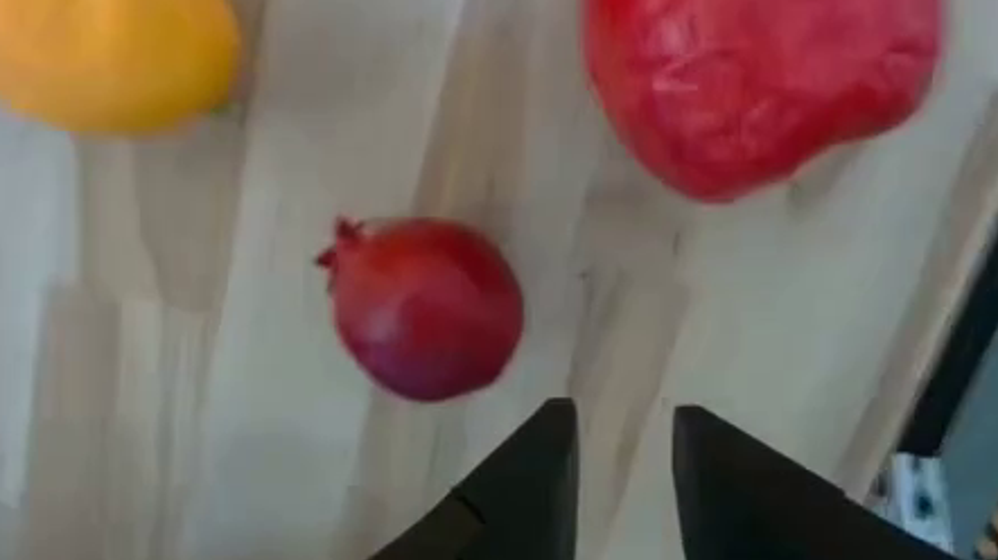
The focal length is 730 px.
The small red pomegranate at (425, 290) is roughly 4.5 cm across.
Comparing how far the big red fruit at (766, 19) and the small red pomegranate at (425, 290) are from the camera, the nearer is the big red fruit.
